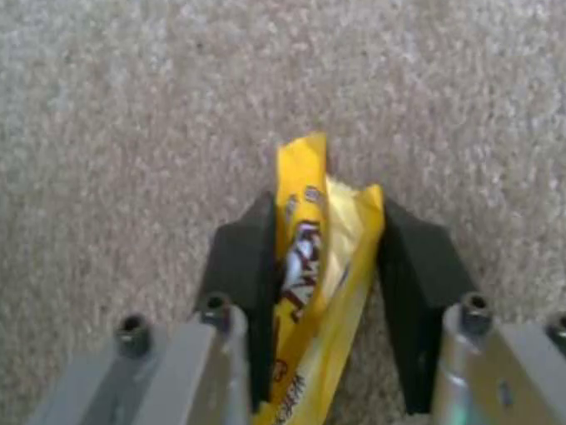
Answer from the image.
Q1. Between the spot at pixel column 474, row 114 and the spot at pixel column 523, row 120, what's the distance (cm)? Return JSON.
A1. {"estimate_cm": 1.9}

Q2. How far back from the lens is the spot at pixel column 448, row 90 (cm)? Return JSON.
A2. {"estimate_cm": 15.0}

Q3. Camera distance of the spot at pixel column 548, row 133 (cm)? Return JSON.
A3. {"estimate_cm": 14.9}

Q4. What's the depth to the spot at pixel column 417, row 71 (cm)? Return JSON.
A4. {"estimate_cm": 14.9}

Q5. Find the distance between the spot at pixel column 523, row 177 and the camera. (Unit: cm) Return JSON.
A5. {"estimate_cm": 14.9}

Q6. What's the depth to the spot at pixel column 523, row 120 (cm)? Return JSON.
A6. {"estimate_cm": 15.1}

